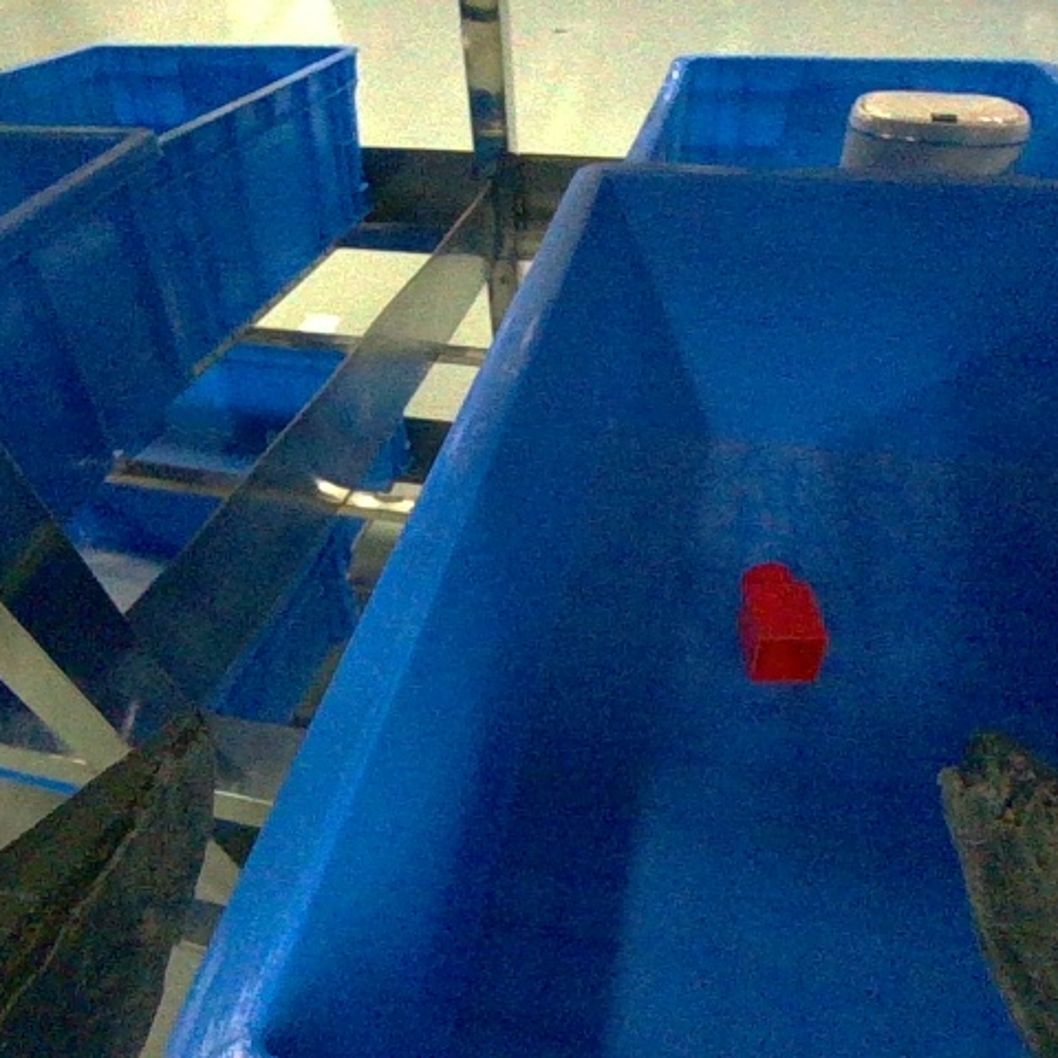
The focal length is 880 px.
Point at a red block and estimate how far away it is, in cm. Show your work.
Location: (781, 624)
Opposite edges: (784, 565), (784, 684)
Size in the image = 684 - 565 = 119 px
Physical size ≈ 5.9 cm
Depth = focal length * physical size / size in the image = 880 * 5.9 / 119 = 43.6 cm
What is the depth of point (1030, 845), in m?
0.085
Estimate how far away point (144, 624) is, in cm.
40.0
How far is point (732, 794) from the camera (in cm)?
38.4
